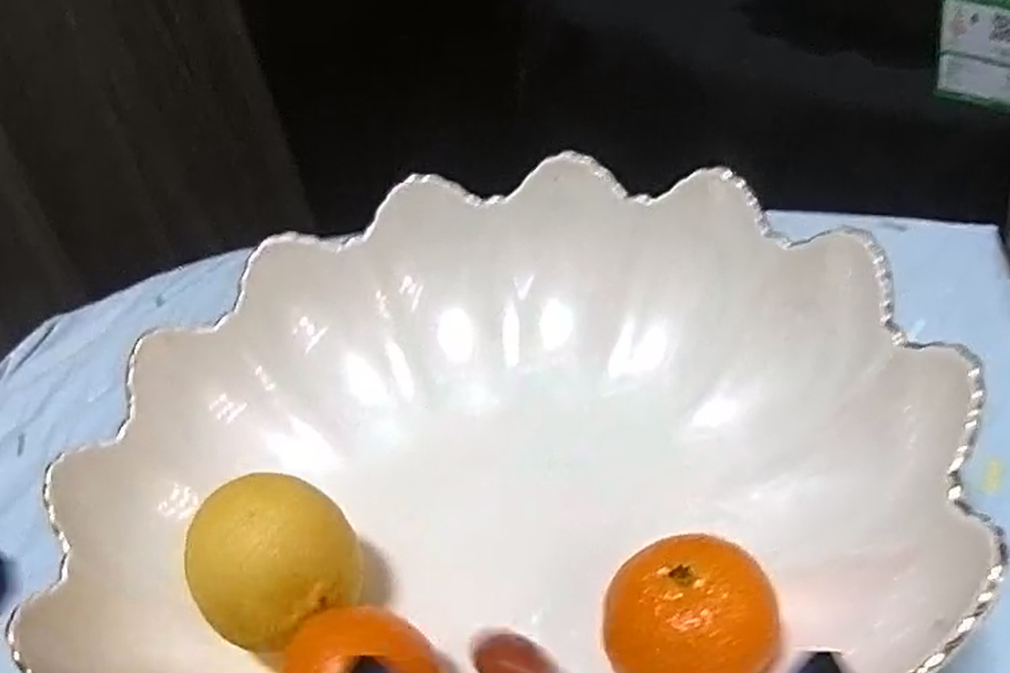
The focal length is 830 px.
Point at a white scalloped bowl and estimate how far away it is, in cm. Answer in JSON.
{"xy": [531, 384], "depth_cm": 31.2}
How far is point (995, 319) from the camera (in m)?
0.304
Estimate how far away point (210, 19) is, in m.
0.582
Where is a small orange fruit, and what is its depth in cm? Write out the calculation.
Position in the image: (688, 609)
Endpoints: (603, 621), (779, 621)
Size in the image = 779 - 603 = 176 px
Physical size ≈ 4.6 cm
Depth = focal length * physical size / size in the image = 830 * 4.6 / 176 = 21.7 cm
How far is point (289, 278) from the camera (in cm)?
30.5
